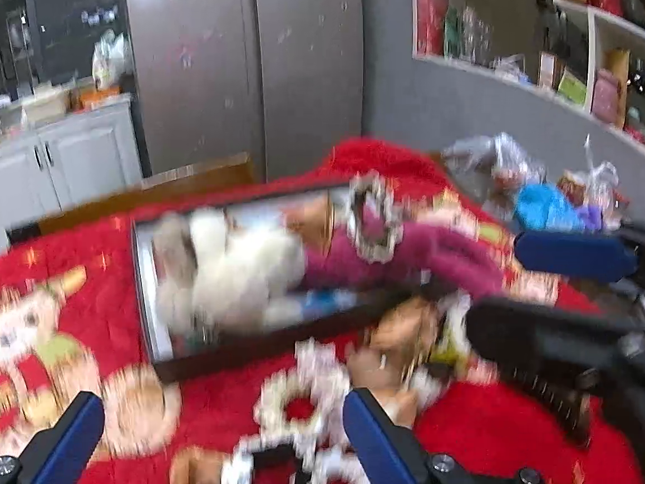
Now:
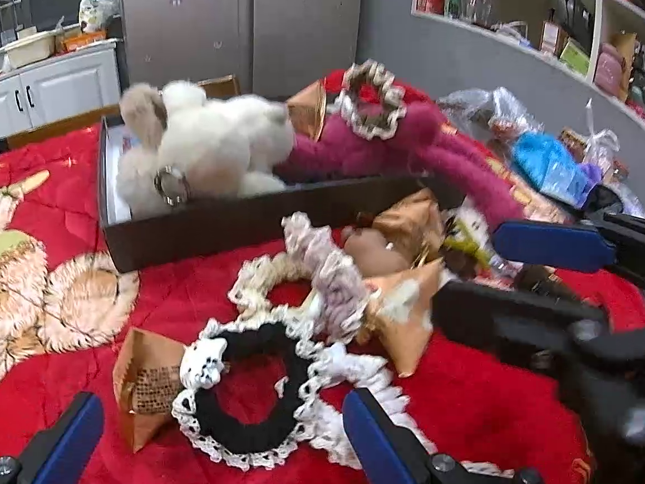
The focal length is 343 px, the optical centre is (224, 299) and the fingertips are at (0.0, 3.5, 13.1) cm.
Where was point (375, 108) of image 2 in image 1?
[376, 230]
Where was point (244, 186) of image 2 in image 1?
[264, 322]
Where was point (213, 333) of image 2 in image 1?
[244, 453]
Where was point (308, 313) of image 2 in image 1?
[313, 430]
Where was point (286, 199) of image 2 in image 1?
[298, 328]
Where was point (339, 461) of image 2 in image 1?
out of view
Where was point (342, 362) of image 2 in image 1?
[338, 463]
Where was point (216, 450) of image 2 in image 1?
out of view
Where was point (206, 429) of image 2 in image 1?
out of view
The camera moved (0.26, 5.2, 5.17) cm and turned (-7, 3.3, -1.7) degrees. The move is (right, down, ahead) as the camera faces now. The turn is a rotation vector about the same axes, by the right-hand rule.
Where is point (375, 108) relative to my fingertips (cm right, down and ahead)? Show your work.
Match in image 1: (376, 230)
Lens distortion: too large to triangulate
Depth by eye ≈ 20.2 cm
Right of the camera ≈ 10.9 cm
Down from the camera ≈ -13.7 cm
Offset = (right, down, depth) - fingertips = (10.9, -13.7, 20.2) - (0.0, 3.5, 13.1) = (10.9, -17.2, 7.1) cm
If I closed now, would that point be between the fingertips? no
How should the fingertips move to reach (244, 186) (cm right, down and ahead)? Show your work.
Match in image 1: (264, 322)
Lens distortion: small
Without the rotation = (264, 322) rotated by (7, -3.3, 1.7) degrees = (244, 281)
Disparity in y = 281 - 186 = 95 px
Pixels from centre = 281 - 299 = -18 px
Depth = (focal length × move down - pixels from centre × move ahead) / disparity = (343 × 5.2 - (-18) × 5.17) / 95 = (1783.6 - (-93.06)) / 95 = 1876.66 / 95 = 19.8 cm
Right of the camera ≈ 1.2 cm
Down from the camera ≈ -6.7 cm
Offset = (right, down, depth) - fingertips = (1.2, -6.7, 19.8) - (0.0, 3.5, 13.1) = (1.2, -10.2, 6.7) cm
If I closed now, would that point be between the fingertips? no
